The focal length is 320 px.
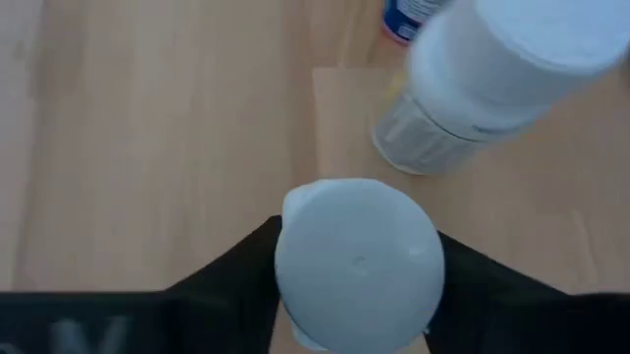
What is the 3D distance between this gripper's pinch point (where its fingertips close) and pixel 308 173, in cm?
6.1

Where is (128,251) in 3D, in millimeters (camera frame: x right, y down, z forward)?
(-89, 34, 149)

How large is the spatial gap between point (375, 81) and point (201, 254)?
0.130 meters

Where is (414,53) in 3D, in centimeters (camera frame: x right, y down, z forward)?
(3.4, -4.4, 11.0)

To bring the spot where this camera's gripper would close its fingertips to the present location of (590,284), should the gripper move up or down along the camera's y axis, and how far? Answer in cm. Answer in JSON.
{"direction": "down", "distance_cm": 3.6}

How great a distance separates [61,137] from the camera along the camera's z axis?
0.157 metres

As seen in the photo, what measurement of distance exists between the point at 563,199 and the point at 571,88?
0.117 meters

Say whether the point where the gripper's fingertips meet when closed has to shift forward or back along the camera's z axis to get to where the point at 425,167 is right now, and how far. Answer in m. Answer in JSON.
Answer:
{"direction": "forward", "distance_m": 0.042}

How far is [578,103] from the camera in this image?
18.8 cm

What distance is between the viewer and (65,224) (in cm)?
14.8

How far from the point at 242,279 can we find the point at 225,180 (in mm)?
102

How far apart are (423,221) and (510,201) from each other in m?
0.124

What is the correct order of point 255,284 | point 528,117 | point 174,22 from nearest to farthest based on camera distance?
1. point 255,284
2. point 528,117
3. point 174,22

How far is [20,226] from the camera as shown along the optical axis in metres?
0.146

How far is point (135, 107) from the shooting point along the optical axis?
0.537ft

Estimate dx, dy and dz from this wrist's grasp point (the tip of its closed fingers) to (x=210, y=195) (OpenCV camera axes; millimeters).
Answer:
(-63, -11, 48)

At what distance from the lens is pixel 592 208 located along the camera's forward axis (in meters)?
0.174

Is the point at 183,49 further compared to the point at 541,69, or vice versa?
the point at 183,49

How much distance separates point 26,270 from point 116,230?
1.62 inches

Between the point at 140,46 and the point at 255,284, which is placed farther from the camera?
the point at 140,46

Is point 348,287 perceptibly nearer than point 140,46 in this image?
Yes

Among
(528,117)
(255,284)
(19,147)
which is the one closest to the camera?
(255,284)

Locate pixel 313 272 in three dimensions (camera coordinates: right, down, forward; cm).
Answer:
(-0.1, 2.1, 7.1)

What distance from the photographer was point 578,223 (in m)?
0.171

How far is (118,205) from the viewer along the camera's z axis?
15.3 centimetres

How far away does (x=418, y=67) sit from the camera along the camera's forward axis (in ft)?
0.346

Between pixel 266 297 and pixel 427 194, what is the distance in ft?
0.382
